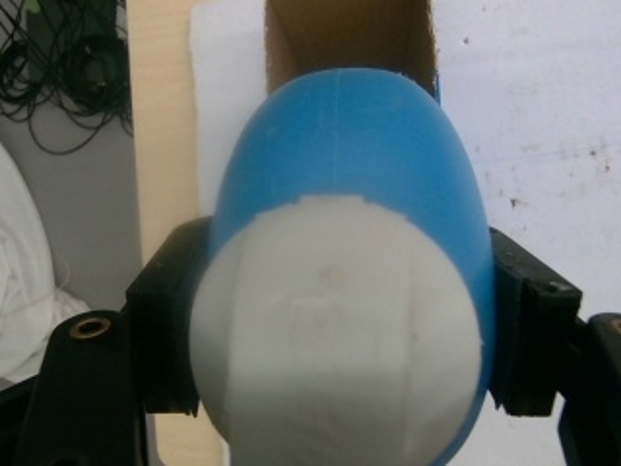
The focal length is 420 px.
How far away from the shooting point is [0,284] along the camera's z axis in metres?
1.19

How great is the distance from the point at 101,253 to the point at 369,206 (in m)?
1.30

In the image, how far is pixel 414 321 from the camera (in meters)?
0.06

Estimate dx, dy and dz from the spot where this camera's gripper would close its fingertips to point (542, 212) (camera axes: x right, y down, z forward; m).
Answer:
(0.199, -0.026, 0.264)

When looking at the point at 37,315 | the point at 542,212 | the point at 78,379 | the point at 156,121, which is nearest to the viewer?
the point at 78,379

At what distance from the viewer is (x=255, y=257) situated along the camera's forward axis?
0.224 ft

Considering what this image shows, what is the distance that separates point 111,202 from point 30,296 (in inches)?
14.28

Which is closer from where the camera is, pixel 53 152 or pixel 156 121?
pixel 156 121

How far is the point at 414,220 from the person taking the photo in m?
0.07

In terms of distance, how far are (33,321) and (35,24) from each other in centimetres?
86.8

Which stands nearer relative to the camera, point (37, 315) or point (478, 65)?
point (478, 65)

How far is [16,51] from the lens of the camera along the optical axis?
4.116ft

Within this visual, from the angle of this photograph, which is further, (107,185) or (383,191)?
(107,185)

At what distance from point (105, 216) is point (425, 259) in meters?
1.30

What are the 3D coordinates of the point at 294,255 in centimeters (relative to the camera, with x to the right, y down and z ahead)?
(-0.3, 0.4, 6.7)

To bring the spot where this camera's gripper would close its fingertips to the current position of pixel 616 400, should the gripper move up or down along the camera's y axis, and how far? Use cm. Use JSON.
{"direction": "down", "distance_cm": 1.7}

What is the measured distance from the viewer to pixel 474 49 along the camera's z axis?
0.39 meters

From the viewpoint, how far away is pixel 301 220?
7.1 cm

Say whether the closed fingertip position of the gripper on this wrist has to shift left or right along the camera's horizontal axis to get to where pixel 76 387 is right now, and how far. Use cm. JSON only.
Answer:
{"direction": "left", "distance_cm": 3.7}

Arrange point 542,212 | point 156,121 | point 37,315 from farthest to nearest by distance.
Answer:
point 37,315 > point 156,121 > point 542,212

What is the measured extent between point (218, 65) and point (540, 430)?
46.7 centimetres

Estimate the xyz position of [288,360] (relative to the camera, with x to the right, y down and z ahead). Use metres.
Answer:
(-0.003, 0.018, 0.060)

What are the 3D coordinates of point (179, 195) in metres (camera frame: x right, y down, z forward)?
(-0.146, -0.042, 0.462)

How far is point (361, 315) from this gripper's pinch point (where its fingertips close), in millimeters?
53

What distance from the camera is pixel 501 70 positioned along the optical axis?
1.269 ft

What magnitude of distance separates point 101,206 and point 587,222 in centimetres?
120.3

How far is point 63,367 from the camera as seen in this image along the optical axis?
6.1 centimetres
